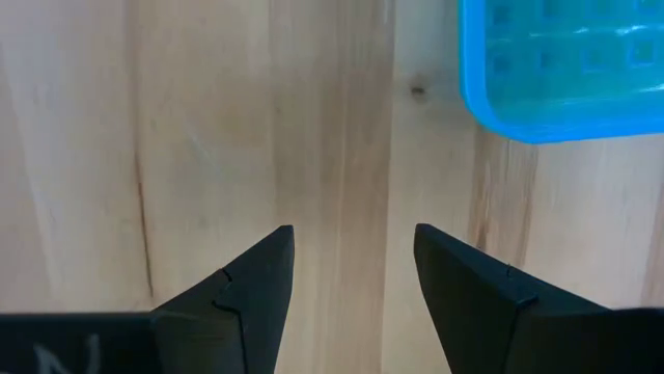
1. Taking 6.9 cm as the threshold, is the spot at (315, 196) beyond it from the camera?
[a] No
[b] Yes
b
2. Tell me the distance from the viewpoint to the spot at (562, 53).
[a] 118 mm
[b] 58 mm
a
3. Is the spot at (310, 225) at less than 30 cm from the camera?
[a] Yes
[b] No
a
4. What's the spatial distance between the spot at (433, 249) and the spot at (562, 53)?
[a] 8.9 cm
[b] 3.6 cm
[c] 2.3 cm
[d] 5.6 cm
a
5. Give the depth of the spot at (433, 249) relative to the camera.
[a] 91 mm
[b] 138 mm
a
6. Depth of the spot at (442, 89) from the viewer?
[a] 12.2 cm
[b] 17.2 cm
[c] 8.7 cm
a
